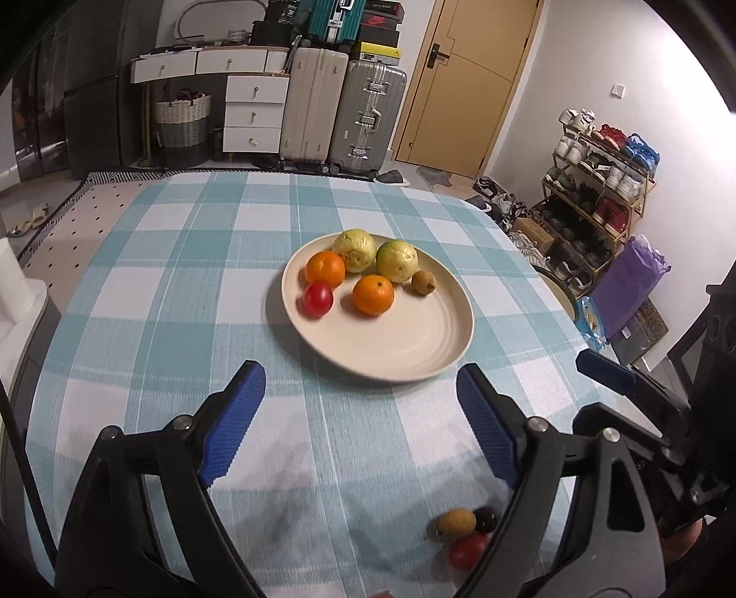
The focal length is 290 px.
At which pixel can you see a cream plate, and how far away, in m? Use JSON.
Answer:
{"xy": [405, 339], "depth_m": 0.319}

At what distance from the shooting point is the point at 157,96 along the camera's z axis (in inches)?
45.94

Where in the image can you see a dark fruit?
(484,518)

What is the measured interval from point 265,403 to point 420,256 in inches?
11.29

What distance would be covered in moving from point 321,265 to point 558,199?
7.509 feet

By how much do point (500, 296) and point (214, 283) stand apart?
1.397 feet

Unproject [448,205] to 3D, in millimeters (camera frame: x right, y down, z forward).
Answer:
(201, -230, 657)

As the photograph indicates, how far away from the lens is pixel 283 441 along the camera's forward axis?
215 mm

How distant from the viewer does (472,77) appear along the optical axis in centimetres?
189.3

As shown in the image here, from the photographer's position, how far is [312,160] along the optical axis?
1.766 m

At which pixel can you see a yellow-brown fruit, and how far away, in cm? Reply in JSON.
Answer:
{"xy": [456, 521], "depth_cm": 17.3}

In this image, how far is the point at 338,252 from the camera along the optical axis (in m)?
0.348

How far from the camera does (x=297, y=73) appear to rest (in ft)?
4.229

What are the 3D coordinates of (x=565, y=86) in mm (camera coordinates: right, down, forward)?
(1789, -1857, 1511)

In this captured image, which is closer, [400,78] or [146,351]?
[146,351]

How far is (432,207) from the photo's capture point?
2.024 feet

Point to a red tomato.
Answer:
(467, 551)

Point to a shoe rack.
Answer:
(599,192)

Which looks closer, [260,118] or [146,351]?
[146,351]

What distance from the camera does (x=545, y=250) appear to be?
67.64 inches

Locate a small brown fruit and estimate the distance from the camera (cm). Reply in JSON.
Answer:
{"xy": [422, 282], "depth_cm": 36.7}

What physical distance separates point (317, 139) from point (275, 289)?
170.3cm

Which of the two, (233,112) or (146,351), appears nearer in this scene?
(146,351)
